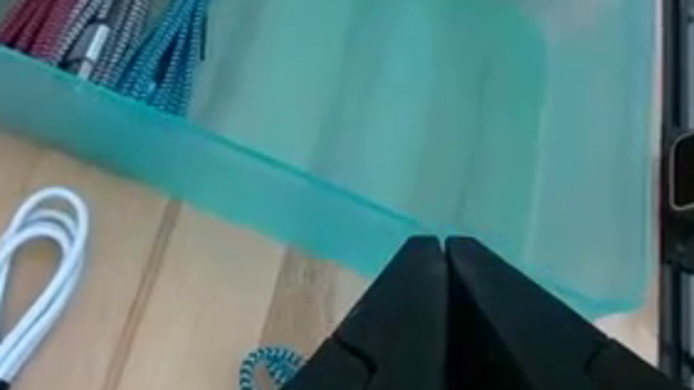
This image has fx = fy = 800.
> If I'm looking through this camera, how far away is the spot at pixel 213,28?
Its depth is about 32.6cm.
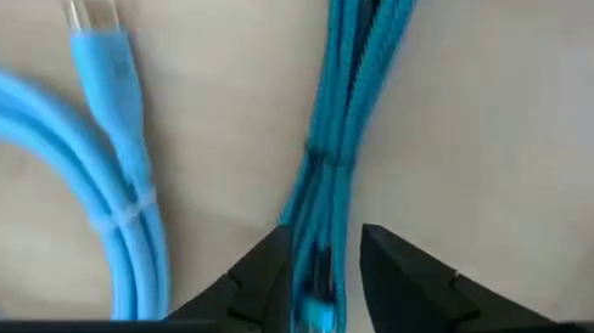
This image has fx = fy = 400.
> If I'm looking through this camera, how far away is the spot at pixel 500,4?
Its depth is about 12.0cm.
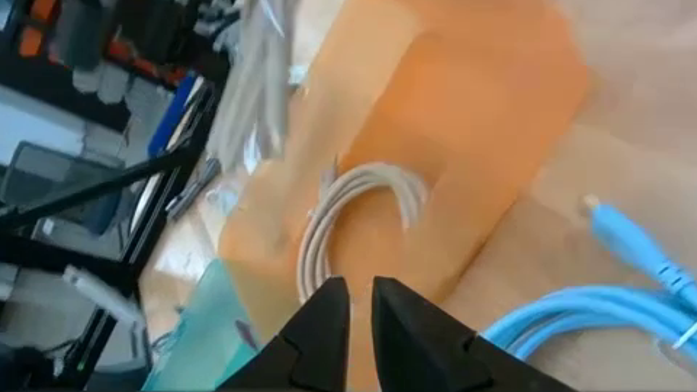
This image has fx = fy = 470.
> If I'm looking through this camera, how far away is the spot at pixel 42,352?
Its depth is about 77.9cm.
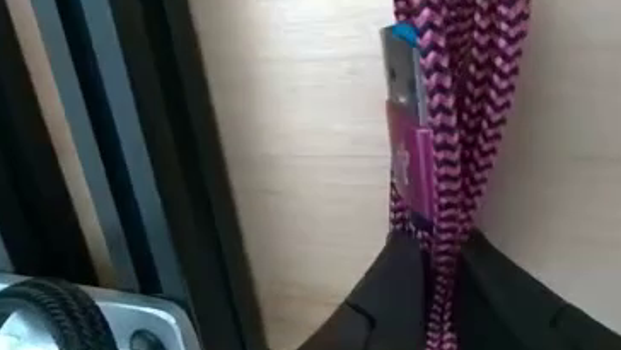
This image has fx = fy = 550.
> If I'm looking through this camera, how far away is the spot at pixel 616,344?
Its depth is about 6.0cm.
